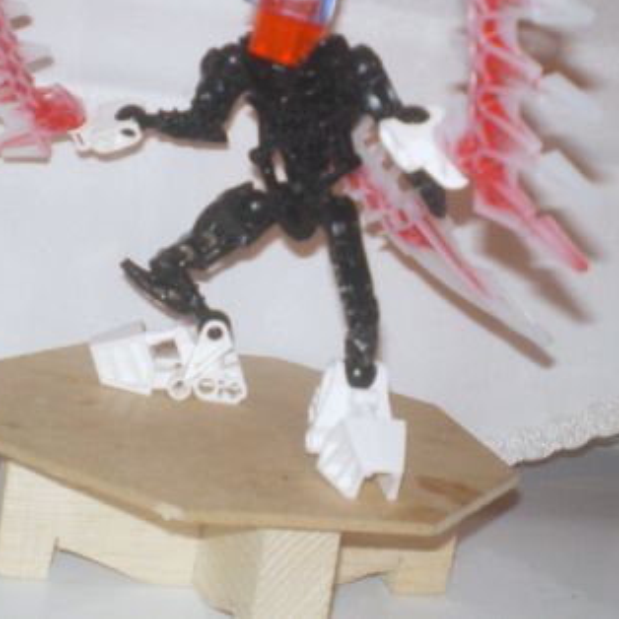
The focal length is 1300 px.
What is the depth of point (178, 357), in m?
0.377
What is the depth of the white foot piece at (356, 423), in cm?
35.3
